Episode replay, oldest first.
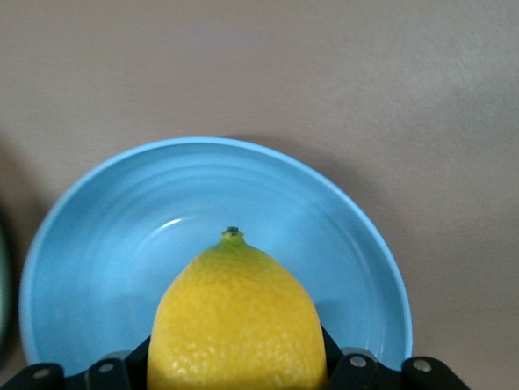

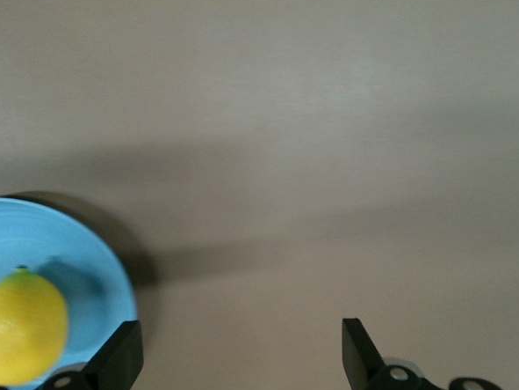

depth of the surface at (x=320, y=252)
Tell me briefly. It's about 0.327 metres away.
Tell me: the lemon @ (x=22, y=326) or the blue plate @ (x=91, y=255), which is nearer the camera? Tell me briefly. The closer one is the lemon.
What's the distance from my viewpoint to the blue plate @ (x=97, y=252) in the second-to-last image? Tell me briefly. About 0.184 metres from the camera.
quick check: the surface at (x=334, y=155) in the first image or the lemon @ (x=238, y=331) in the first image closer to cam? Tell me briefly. It looks like the lemon @ (x=238, y=331) in the first image is nearer.
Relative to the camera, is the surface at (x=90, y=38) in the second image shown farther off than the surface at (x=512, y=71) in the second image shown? Nope
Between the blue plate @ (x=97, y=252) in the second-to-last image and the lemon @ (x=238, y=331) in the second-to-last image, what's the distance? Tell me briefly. About 0.120 metres apart.
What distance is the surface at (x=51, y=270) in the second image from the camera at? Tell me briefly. Close to 0.295 metres.
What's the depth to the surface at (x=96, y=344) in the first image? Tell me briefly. Looks like 0.190 metres.
